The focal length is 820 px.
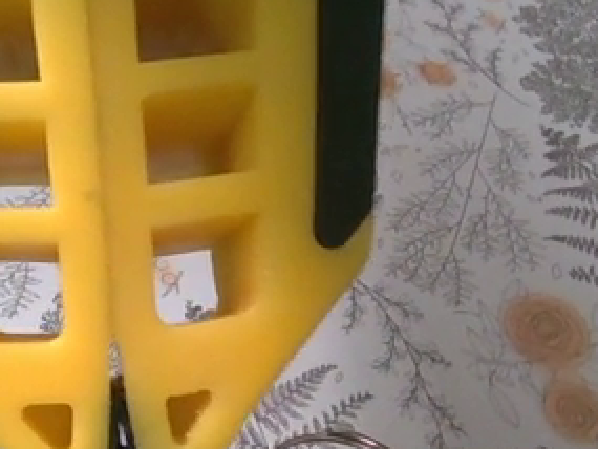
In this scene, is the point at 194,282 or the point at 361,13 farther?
the point at 194,282

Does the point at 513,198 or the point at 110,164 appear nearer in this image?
the point at 110,164

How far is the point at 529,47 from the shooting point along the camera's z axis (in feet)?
1.731

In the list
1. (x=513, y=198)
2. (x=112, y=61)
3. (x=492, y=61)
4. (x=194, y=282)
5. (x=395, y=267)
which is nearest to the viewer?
(x=112, y=61)

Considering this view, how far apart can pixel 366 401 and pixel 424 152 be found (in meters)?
0.158

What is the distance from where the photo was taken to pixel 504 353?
0.378 meters

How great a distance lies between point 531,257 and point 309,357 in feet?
0.421

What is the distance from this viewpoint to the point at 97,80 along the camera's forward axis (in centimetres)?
7.1

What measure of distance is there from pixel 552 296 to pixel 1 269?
0.257 meters

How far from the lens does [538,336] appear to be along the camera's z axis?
15.21 inches

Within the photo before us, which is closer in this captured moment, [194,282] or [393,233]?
[194,282]

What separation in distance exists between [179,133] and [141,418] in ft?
0.094

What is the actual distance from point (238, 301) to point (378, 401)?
275mm

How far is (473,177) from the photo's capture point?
448 mm

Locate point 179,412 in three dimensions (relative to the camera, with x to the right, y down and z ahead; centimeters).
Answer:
(-1.2, 2.0, 8.4)

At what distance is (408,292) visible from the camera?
391 mm

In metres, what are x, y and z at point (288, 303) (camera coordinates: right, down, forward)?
(-0.001, 0.008, 0.082)

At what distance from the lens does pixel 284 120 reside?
0.251 ft

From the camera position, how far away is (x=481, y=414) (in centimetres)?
35.5

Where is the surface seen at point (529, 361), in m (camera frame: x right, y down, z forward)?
(0.101, 0.061, 0.377)

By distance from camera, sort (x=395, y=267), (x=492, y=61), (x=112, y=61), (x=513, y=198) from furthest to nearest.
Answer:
(x=492, y=61)
(x=513, y=198)
(x=395, y=267)
(x=112, y=61)

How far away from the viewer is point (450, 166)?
450 mm

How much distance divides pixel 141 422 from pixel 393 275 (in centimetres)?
32.2
